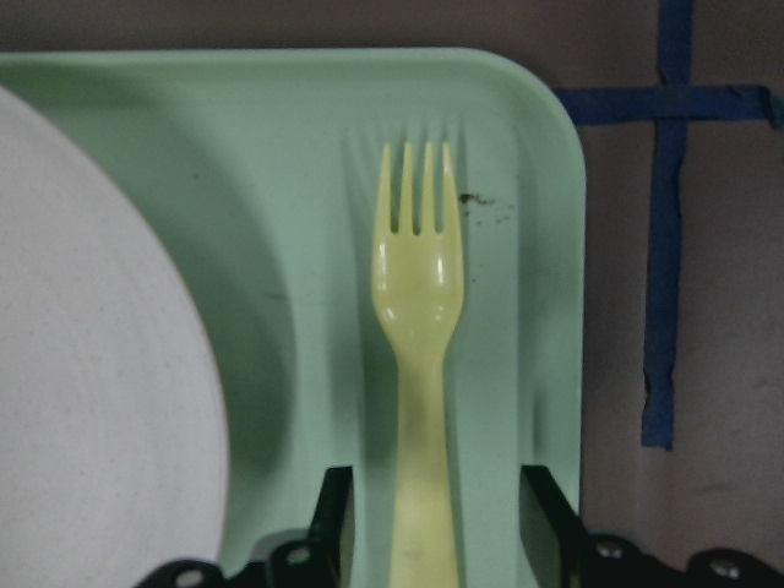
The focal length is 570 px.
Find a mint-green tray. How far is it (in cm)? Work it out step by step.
Location: (246, 152)
Edges: (292, 50), (292, 527)
Size in the image = 527 - 50 = 477 px
Physical size ≈ 13.2 cm
Depth = focal length * physical size / size in the image = 570 * 13.2 / 477 = 15.8 cm
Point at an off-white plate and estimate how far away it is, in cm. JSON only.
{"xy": [115, 458], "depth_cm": 15.8}
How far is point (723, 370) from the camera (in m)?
0.17
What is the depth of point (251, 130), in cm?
15.2
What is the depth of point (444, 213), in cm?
15.9
